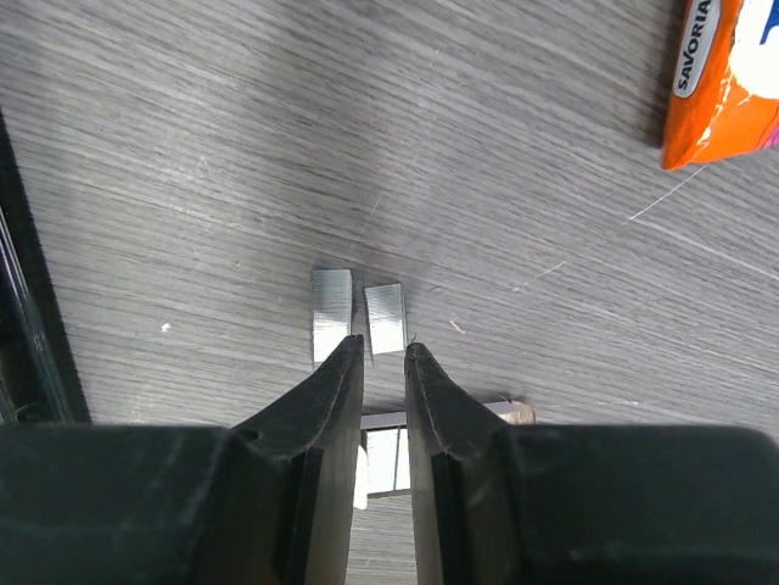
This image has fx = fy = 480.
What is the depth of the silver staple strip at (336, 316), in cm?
15.2
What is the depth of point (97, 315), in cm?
14.3
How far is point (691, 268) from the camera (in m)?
0.173
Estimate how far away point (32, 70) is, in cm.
10.9
